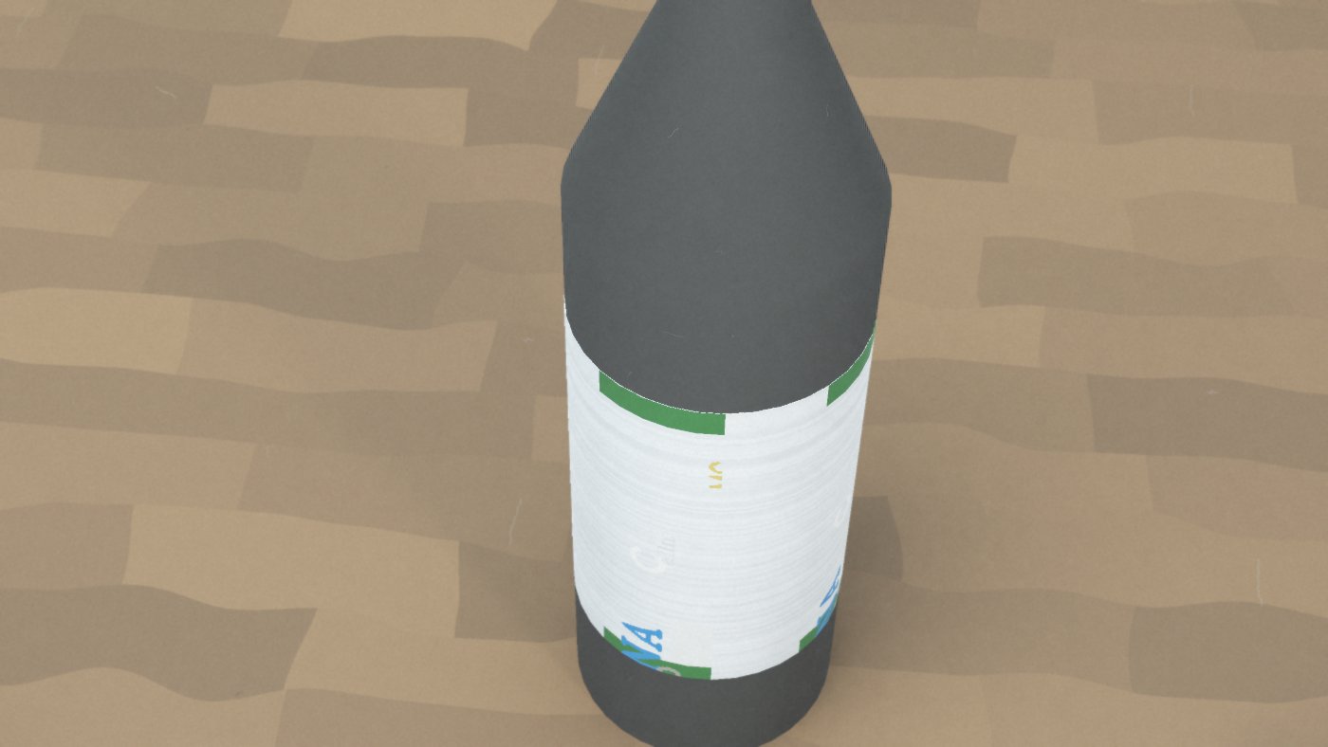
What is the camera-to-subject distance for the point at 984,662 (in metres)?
0.580

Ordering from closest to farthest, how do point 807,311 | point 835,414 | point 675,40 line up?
point 675,40, point 807,311, point 835,414

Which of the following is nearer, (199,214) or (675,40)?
(675,40)

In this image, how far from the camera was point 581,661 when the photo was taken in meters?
0.567

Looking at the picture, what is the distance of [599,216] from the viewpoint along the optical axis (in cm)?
42.6

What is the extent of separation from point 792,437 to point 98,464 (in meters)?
0.272

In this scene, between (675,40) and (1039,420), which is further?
(1039,420)

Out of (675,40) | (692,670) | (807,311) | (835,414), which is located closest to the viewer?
(675,40)

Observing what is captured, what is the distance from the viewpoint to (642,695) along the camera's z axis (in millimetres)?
542

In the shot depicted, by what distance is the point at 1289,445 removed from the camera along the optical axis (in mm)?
639

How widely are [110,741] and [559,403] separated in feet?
0.593

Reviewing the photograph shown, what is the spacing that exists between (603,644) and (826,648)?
66mm

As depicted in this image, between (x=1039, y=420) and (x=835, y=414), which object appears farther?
(x=1039, y=420)

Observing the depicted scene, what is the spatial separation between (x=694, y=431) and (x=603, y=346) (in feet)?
0.096

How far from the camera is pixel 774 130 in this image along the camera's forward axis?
40.4 cm

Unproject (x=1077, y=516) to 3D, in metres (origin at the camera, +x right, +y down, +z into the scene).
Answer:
(0.132, 0.045, 0.618)

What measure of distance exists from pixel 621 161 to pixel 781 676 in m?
0.181

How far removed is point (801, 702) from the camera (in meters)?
0.558

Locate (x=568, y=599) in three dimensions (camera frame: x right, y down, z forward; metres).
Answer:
(-0.029, 0.069, 0.593)

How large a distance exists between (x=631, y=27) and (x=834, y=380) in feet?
1.193

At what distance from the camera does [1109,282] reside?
0.688m

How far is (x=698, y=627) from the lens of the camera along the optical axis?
50.9 cm

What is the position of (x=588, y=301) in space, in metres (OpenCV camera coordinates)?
(-0.017, -0.016, 0.442)
